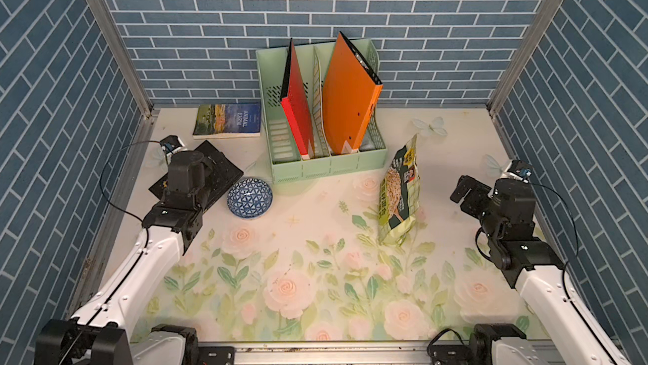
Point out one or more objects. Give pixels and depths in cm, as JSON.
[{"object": "landscape cover book", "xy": [213, 120], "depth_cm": 118.0}]
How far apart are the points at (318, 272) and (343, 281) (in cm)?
6.1
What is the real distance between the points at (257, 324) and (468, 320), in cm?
47.1
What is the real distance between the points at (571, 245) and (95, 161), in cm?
125.6
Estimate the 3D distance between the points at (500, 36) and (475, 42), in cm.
7.2
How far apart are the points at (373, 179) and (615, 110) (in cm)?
56.8
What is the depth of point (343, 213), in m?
0.986
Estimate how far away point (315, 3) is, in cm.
97.7
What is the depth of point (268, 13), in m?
1.006
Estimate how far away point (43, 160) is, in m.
0.779
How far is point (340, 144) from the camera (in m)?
1.032
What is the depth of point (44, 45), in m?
0.785
